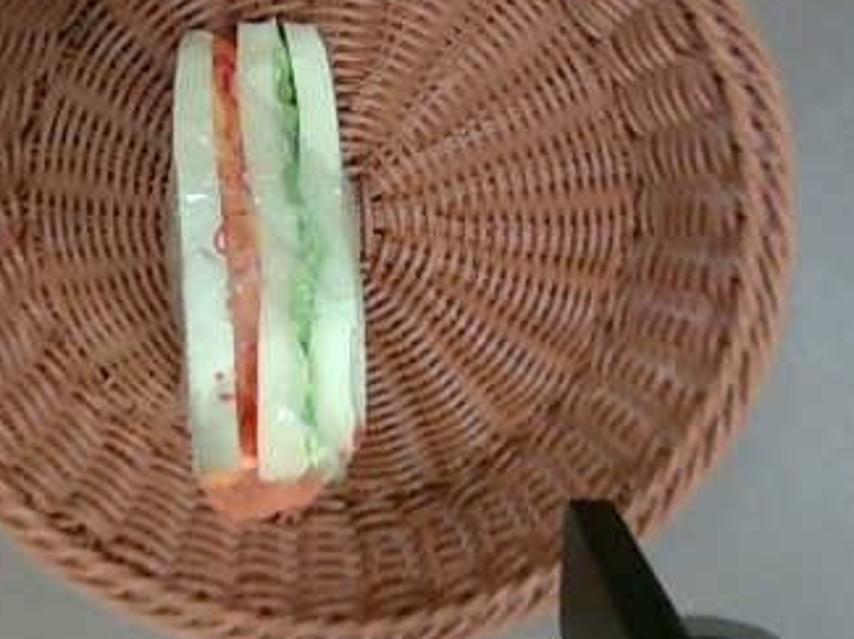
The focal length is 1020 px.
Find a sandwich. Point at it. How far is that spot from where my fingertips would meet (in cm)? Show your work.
Where the fingertips would meet: at (270, 514), depth ≈ 16.3 cm
Sandwich: at (266, 227), depth ≈ 28.8 cm
Ahead = object depth - fingertip depth = 28.8 - 16.3 = 12.5 cm
Right of the fingertips ≈ -1.0 cm
Down from the fingertips ≈ -4.1 cm
Total distance = √(ahead² + right² + down²) = √(12.5² + (-1.0)² + (-4.1)²) = 13.2 cm
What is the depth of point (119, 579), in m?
0.342
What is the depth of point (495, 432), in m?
0.372
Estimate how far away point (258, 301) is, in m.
0.276
